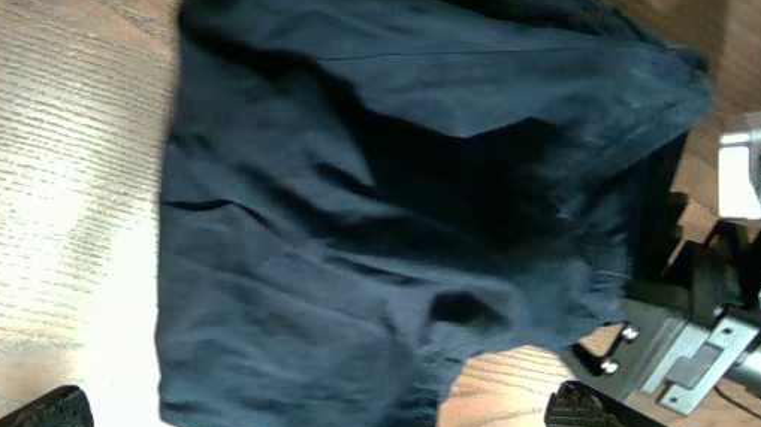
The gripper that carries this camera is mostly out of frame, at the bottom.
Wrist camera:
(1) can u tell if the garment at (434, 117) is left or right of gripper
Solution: Right.
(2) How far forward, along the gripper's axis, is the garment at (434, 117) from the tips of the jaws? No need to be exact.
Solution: Approx. 8 inches.
